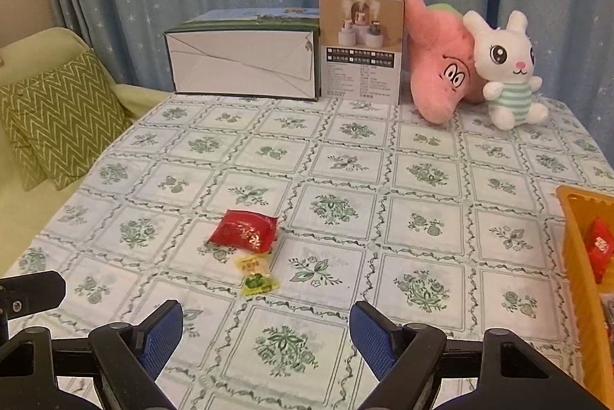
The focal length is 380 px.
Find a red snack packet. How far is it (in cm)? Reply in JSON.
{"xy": [243, 229], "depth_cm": 36.0}
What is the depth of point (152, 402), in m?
0.061
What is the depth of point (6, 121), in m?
1.014
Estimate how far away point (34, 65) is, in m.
1.064
